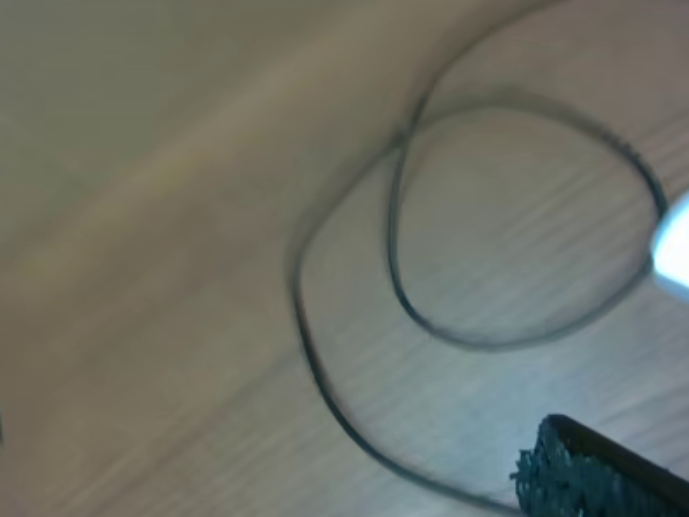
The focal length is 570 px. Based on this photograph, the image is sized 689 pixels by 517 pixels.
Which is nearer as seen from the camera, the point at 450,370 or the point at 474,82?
the point at 450,370

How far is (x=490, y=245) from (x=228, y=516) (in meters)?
0.233

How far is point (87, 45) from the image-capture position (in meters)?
0.426

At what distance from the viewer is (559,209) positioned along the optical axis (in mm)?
359

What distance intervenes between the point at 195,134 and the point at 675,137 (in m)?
0.368

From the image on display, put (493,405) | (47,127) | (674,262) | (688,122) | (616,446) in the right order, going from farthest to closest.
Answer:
(47,127) > (688,122) > (493,405) > (674,262) > (616,446)

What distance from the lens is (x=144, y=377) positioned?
415 millimetres

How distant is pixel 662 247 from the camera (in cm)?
30.5

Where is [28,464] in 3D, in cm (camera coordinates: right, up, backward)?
(-24.9, -16.3, -41.9)

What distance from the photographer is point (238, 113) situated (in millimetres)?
500

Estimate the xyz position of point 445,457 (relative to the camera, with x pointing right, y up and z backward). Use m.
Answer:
(0.053, -0.108, -0.323)

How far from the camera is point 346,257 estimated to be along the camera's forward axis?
396 mm

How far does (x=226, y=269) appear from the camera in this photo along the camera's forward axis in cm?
42.9

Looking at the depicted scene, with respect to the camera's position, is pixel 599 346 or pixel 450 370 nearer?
pixel 599 346

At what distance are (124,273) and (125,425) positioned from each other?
0.133 m

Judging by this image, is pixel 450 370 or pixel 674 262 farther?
pixel 450 370

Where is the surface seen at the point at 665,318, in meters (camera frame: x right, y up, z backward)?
(0.162, -0.030, -0.315)

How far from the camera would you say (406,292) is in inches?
14.58

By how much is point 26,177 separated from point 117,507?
0.999 feet

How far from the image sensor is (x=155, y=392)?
0.406 m

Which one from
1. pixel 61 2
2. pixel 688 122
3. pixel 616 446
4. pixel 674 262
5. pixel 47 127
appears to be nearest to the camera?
pixel 616 446

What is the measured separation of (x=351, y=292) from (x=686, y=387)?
0.607ft

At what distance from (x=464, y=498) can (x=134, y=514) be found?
21.7 centimetres
